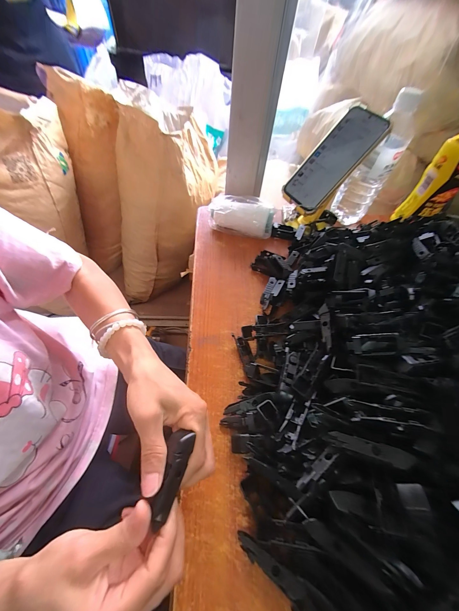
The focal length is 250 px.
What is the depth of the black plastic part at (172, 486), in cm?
18.9
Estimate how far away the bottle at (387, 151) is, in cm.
44.1
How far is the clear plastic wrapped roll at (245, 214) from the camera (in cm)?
45.9
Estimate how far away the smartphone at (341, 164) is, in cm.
41.2
